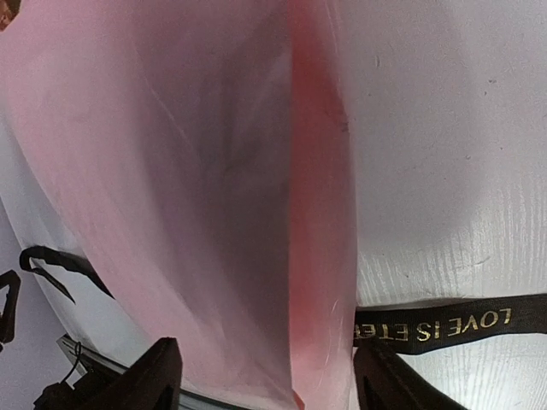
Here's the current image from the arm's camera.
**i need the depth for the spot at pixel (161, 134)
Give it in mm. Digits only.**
157

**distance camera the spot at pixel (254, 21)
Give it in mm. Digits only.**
111

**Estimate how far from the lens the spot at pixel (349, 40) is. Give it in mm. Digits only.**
98

